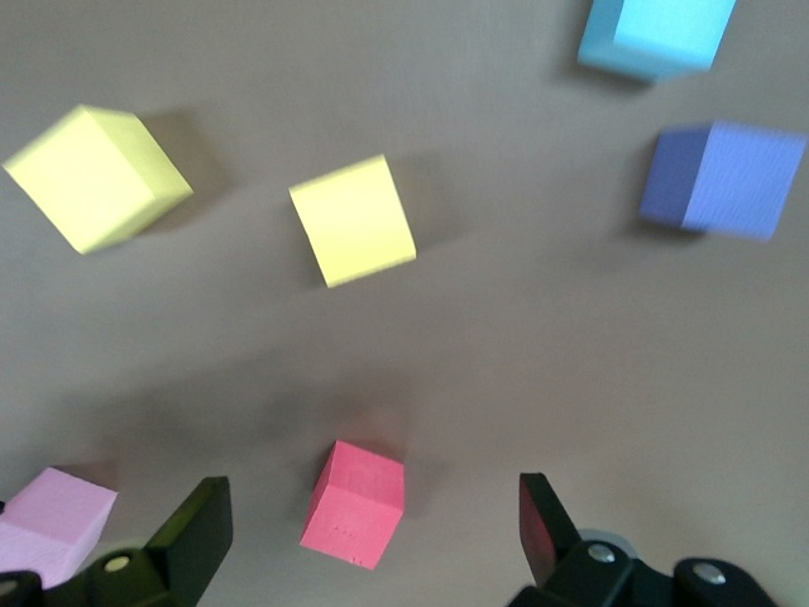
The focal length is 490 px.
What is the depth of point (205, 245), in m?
0.361
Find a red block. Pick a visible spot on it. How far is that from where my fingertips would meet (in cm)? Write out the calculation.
Where the fingertips would meet: pixel (375, 483), depth ~ 16.4 cm
Red block: pixel (354, 502), depth ~ 35.5 cm
Forward = object depth - fingertip depth = 35.5 - 16.4 = 19.1 cm
Right of the fingertips ~ -2.8 cm
Down from the fingertips ~ 8.4 cm
Total distance = sqrt(forward**2 + right**2 + down**2) = sqrt(19.1**2 + (-2.8)**2 + 8.4**2) = 21.1 cm
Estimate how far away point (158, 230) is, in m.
0.357
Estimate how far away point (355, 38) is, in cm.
32.3
